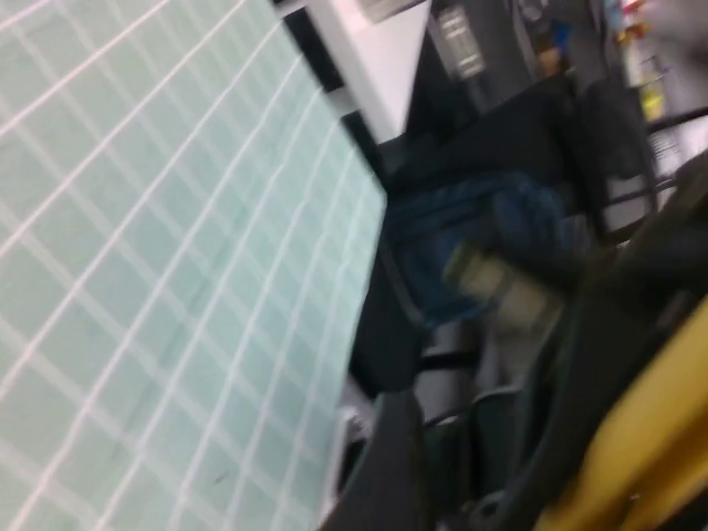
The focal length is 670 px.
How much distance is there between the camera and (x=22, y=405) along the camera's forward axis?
1.073 ft
